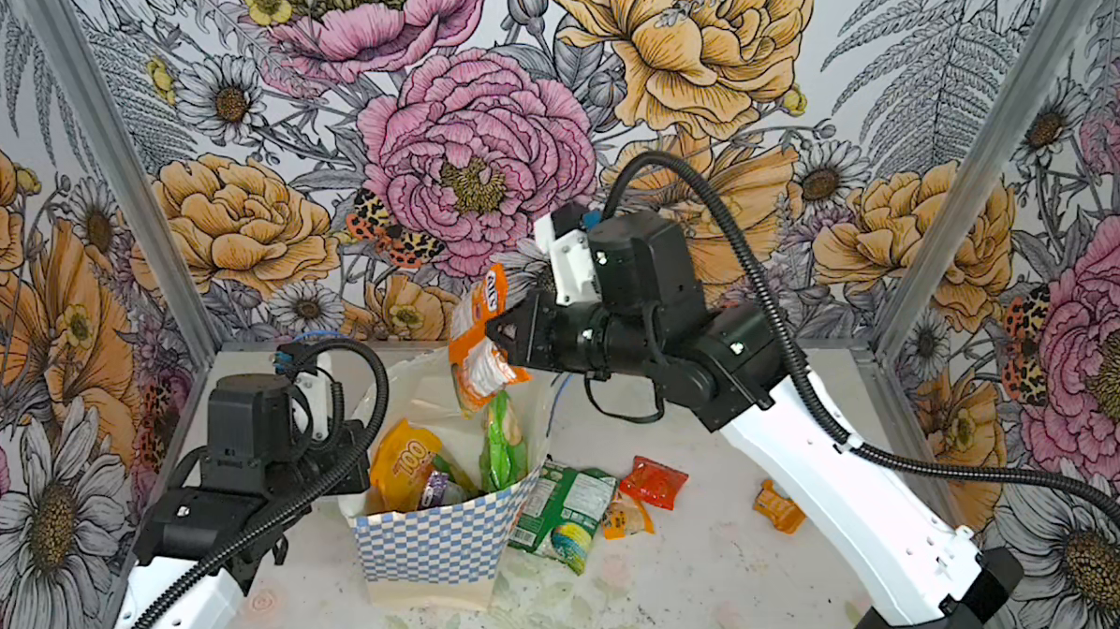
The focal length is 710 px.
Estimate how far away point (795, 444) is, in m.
0.479
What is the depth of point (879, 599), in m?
0.491
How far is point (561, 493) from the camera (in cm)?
100.2
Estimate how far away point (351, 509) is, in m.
0.698
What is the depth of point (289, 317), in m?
1.225
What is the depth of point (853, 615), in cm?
92.9
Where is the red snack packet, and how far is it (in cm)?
(655, 484), 101.2 cm
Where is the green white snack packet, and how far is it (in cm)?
(560, 511), 98.5 cm
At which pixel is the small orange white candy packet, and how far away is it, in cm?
(626, 516), 99.1 cm
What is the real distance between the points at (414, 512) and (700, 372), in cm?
33.6
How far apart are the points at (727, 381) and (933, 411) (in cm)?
86.8
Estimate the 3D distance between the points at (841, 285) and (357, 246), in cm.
79.8
